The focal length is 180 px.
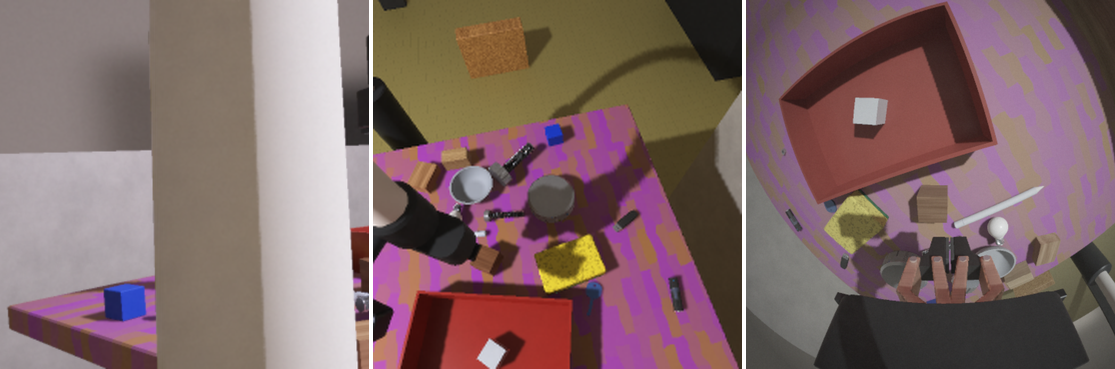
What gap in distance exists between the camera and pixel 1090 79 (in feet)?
0.477

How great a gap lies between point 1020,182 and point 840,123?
0.264m

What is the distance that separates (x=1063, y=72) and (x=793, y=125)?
0.371 meters

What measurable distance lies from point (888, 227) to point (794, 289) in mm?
544

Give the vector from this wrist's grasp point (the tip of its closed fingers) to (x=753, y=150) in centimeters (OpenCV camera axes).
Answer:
(-42.4, -12.1, 12.3)

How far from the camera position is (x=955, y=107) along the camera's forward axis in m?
0.192

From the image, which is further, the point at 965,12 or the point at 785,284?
the point at 785,284

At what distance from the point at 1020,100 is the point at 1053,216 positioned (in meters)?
0.192

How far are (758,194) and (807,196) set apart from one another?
0.497 metres

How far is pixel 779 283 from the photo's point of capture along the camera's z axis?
1.253ft

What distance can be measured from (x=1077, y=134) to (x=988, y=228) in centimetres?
19.2

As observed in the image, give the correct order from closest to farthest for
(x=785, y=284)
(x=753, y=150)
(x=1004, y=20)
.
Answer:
(x=1004, y=20) → (x=753, y=150) → (x=785, y=284)

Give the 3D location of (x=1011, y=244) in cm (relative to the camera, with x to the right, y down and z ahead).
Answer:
(13.5, 10.3, 26.3)

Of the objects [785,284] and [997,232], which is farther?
[785,284]

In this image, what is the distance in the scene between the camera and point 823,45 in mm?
172

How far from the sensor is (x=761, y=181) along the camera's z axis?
27.9cm

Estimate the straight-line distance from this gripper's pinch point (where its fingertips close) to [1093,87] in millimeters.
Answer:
294

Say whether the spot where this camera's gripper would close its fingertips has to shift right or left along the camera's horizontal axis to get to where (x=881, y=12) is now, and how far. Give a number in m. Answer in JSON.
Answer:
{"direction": "left", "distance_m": 0.089}

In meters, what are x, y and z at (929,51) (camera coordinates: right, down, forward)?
(-0.006, -0.159, 0.168)

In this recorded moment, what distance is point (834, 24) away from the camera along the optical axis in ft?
0.515

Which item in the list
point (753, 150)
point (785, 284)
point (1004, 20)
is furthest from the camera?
point (785, 284)

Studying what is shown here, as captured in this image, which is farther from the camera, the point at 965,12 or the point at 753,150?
the point at 753,150

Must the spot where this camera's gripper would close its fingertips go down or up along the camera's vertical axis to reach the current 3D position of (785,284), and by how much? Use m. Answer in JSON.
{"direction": "down", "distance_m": 0.295}

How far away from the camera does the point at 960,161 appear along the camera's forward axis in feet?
0.721

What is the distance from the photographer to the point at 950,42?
161 mm

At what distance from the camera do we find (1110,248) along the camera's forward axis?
4.003 feet

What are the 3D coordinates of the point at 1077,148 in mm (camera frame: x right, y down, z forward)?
(214, -55, 189)
